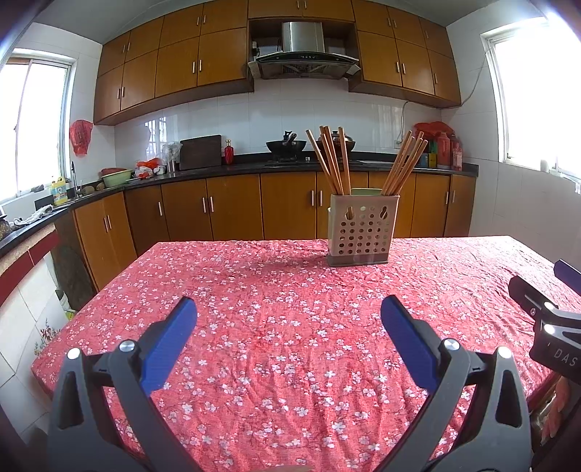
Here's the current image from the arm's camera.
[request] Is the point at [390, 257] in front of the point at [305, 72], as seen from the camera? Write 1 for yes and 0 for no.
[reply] 1
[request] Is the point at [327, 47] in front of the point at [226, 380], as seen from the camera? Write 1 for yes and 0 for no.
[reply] 0
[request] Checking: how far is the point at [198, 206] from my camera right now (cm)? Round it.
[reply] Approximately 149 cm
